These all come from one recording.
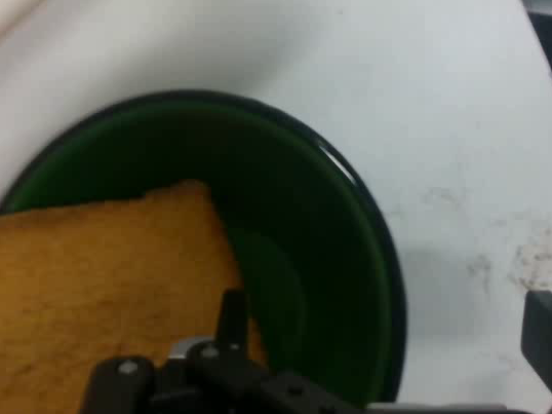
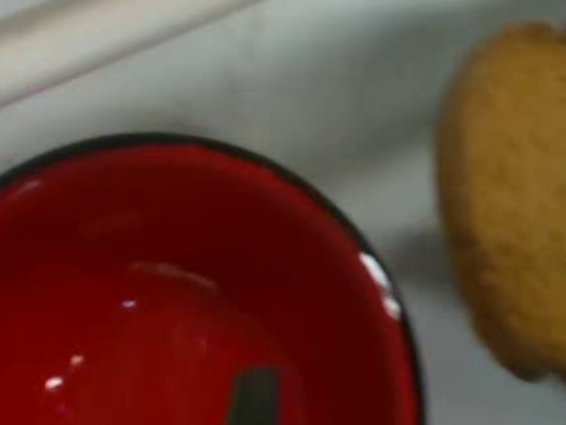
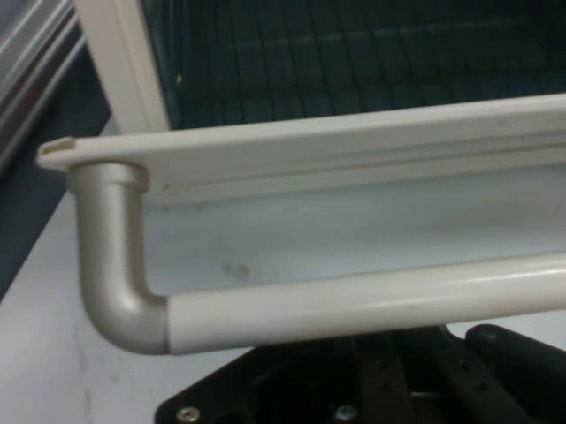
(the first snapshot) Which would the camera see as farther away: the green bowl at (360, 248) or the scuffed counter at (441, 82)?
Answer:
scuffed counter
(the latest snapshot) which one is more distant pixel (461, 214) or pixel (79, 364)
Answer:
pixel (461, 214)
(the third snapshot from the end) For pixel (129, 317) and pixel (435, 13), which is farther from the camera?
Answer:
pixel (435, 13)
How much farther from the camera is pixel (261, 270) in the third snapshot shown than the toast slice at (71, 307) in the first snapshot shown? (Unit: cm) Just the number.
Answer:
17
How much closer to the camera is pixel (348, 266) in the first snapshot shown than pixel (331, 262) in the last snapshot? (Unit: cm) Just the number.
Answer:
17
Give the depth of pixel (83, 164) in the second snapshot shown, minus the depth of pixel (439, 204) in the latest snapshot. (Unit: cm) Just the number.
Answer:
-9
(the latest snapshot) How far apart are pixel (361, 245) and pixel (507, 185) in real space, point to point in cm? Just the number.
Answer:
14
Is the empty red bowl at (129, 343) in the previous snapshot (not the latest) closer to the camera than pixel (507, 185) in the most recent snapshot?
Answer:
Yes
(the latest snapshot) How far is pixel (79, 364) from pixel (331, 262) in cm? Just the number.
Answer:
19
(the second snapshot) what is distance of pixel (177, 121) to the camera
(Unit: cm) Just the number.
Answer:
40
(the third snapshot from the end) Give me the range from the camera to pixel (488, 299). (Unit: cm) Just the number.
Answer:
25
